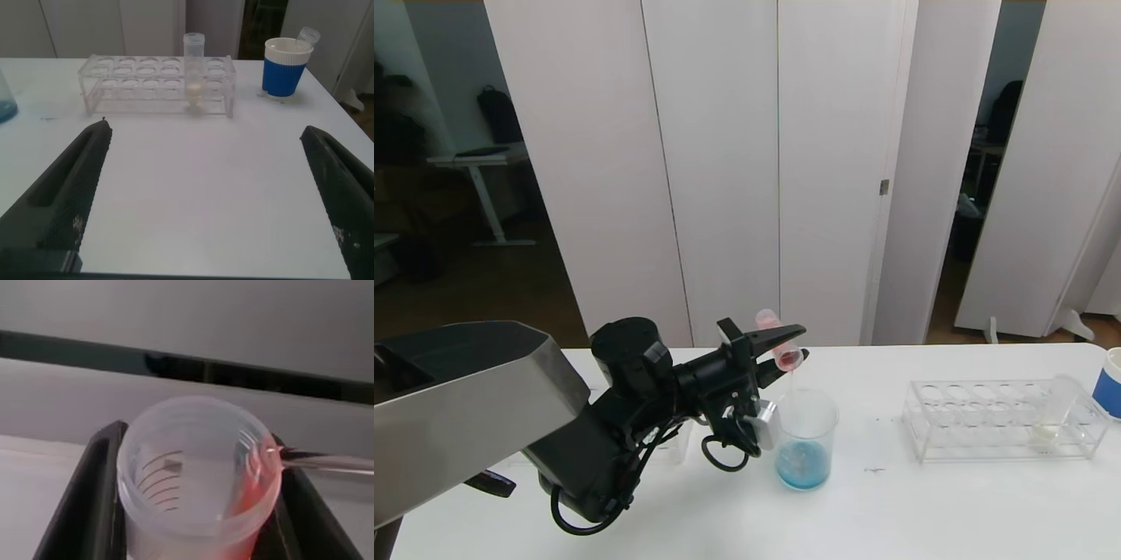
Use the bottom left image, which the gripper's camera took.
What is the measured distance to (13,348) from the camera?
5.107ft

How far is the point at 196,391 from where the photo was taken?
113.2 centimetres

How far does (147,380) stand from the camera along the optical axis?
111.2cm

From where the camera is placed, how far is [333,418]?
1132 millimetres

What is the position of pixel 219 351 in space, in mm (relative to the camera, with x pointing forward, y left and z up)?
(1564, -103, 223)

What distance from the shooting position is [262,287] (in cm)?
161.8

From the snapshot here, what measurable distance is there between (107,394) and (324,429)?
0.525 m

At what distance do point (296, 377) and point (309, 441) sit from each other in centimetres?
52.7

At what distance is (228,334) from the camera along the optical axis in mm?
1579

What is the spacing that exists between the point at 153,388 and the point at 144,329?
49.9 cm

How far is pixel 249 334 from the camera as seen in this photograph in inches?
62.42

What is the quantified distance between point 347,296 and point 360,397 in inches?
13.51

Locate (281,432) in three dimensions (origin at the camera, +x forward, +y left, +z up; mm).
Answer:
(1119, -219, -32)

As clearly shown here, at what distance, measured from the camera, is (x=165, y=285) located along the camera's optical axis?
158.9 cm

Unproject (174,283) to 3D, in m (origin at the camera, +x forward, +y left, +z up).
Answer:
(1.593, 0.048, 0.456)

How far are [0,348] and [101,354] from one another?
0.353 m

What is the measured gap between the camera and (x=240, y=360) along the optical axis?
1564 mm
